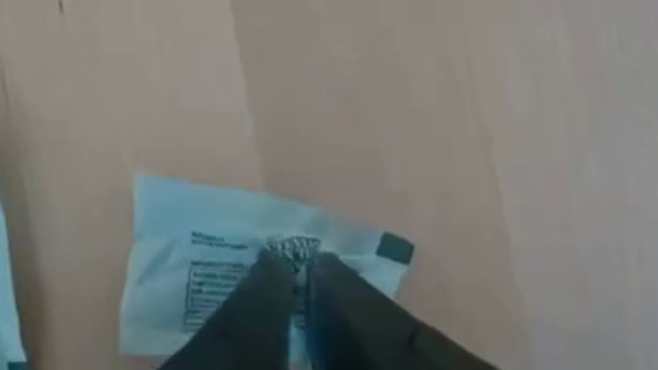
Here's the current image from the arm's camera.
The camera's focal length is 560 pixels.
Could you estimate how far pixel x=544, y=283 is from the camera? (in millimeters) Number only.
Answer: 115
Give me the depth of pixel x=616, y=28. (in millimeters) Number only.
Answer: 121
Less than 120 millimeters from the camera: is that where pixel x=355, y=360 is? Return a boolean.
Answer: True
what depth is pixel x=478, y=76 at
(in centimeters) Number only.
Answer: 11.4
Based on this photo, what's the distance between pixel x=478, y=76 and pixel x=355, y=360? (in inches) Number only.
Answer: 2.5
